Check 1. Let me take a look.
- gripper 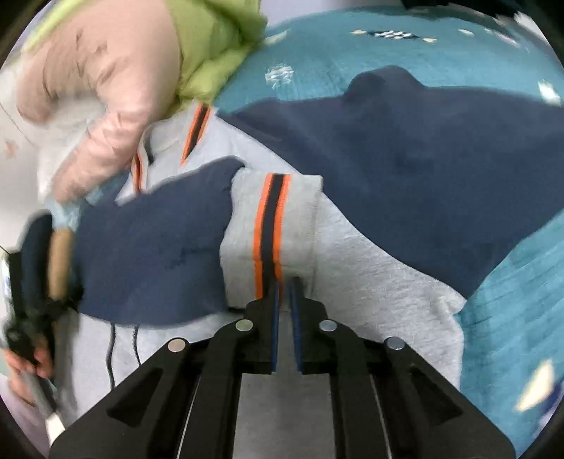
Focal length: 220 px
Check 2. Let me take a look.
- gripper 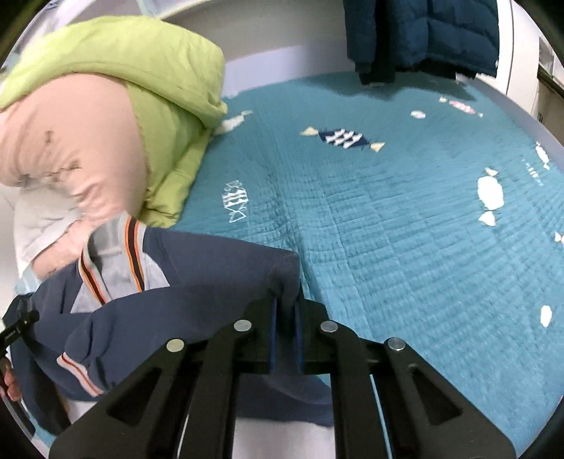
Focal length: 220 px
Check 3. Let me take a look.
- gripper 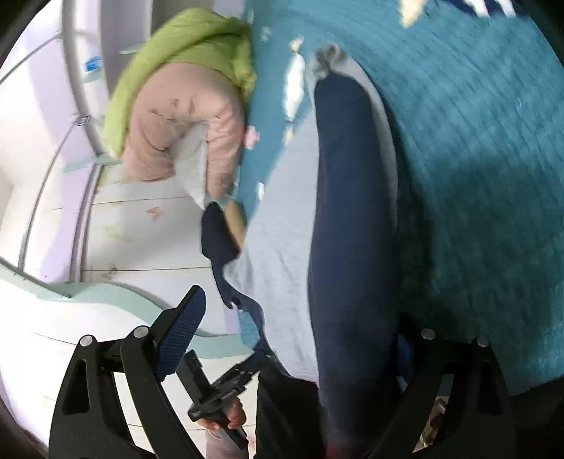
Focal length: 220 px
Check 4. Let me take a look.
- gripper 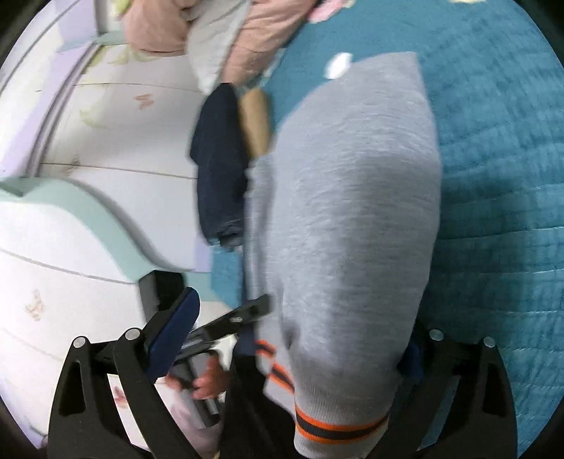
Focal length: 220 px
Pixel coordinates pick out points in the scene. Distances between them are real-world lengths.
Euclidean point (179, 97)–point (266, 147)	68.6 cm.
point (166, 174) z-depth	68.7 cm.
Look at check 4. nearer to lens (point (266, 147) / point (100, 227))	Point (266, 147).
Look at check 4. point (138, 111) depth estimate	63.2 cm.
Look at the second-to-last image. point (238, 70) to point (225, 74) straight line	3.9 cm.
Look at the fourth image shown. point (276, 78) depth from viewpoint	34.1 cm.
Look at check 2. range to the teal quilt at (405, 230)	26.3 cm.
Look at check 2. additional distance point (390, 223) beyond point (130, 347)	15.1 cm.
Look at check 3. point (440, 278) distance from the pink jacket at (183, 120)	61.2 cm.
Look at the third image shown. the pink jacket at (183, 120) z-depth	48.0 cm.
